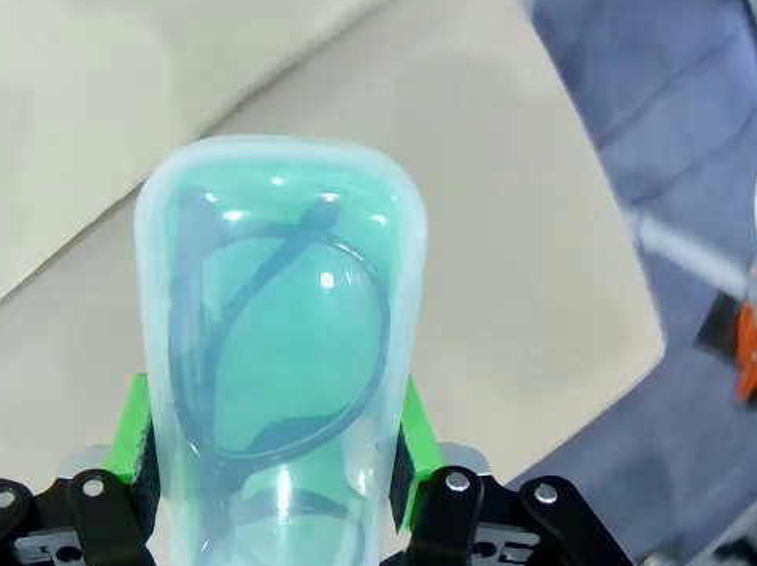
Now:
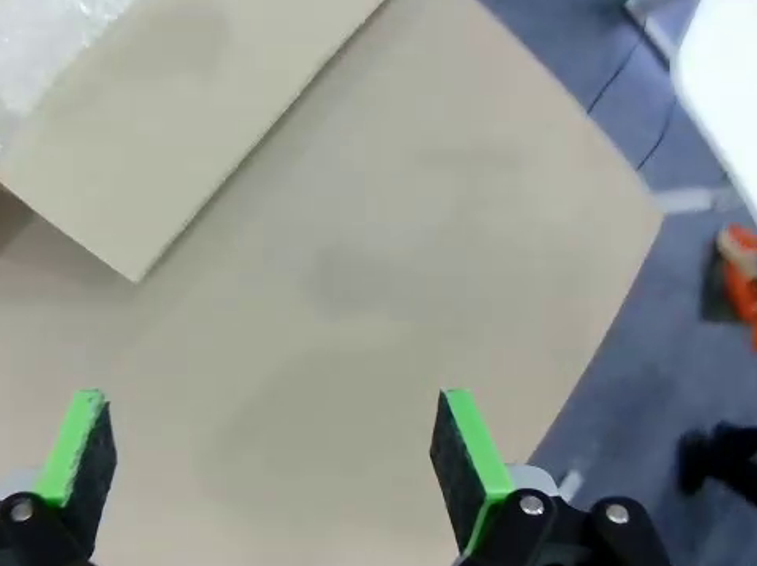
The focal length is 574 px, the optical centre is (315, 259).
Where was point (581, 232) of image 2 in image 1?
[546, 350]
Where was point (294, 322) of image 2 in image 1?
hidden
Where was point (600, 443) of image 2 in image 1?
hidden
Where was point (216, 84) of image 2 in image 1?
[58, 122]
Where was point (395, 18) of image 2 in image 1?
[391, 19]
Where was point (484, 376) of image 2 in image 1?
hidden
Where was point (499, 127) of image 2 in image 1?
[488, 205]
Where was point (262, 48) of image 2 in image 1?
[135, 73]
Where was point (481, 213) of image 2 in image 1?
[420, 308]
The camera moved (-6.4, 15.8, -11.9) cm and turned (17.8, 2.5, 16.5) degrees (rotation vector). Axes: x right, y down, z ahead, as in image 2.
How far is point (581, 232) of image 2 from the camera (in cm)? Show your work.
Same point in image 1: (546, 350)
Lens distortion: too large to triangulate
Estimated depth ≈ 48.1 cm
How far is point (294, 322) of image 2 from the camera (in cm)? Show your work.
Same point in image 1: hidden, so can't triangulate
Estimated depth ≈ 41.5 cm
